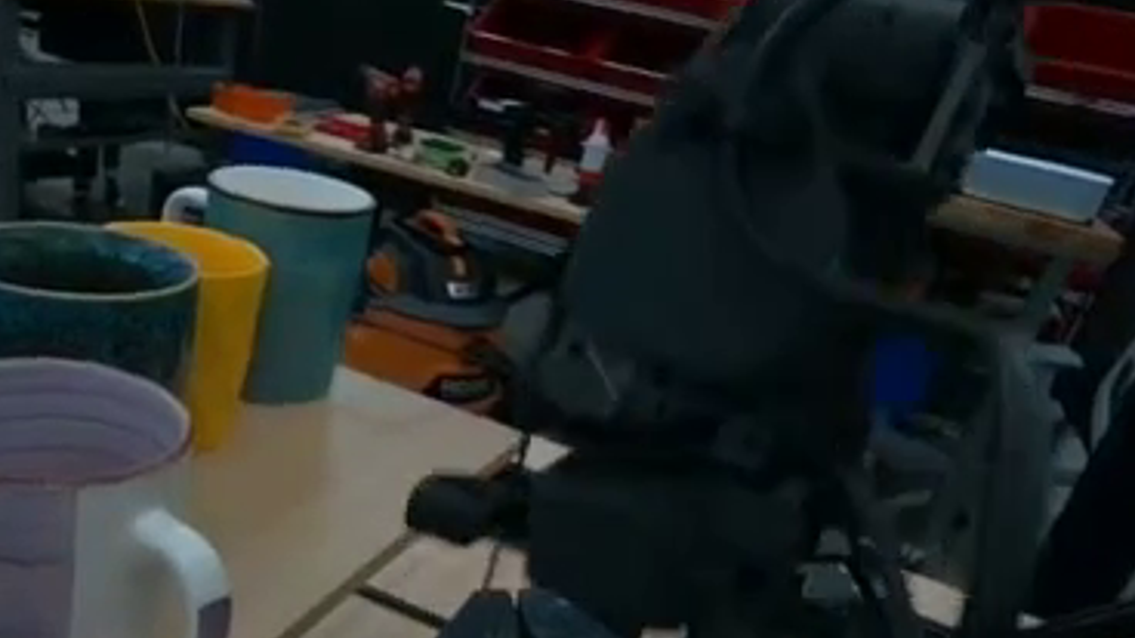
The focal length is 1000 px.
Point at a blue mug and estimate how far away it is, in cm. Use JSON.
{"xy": [297, 214], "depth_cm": 52.5}
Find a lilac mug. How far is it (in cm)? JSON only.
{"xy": [38, 445], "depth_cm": 33.3}
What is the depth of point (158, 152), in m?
4.004
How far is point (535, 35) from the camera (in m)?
4.056
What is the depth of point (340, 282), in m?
0.562
